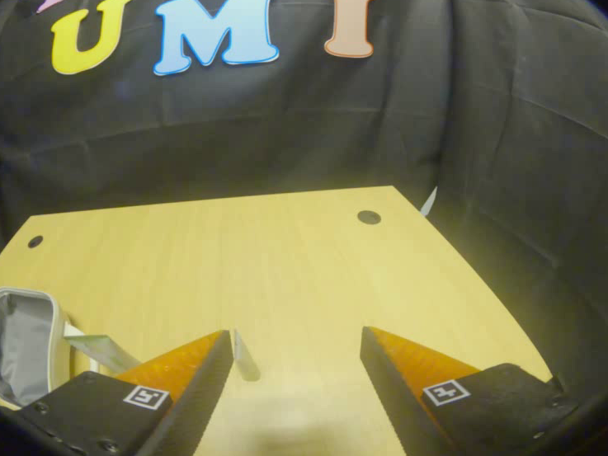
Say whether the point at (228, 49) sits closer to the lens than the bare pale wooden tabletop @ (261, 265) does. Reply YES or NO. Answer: NO
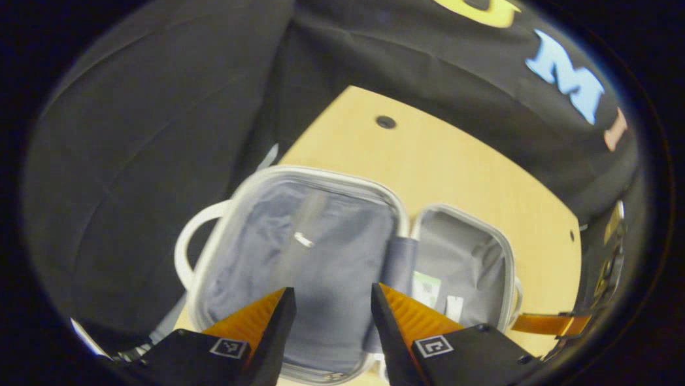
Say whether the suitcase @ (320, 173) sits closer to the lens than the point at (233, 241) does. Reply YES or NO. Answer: NO
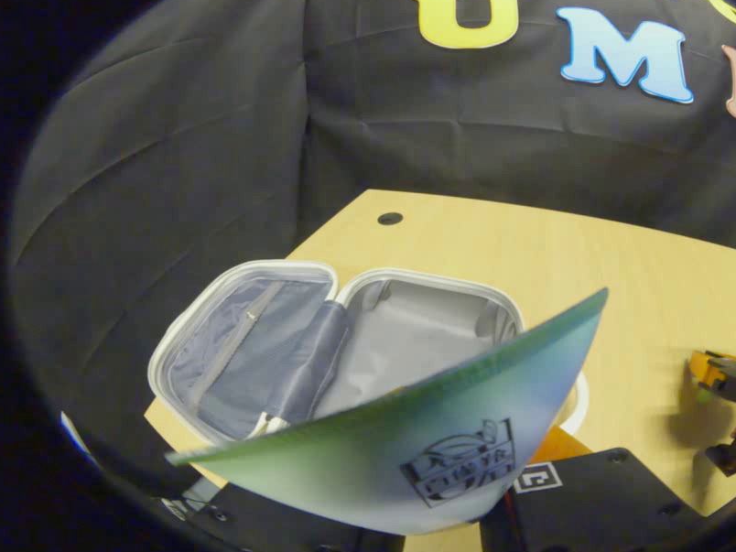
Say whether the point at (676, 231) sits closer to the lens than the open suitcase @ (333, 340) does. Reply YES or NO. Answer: NO
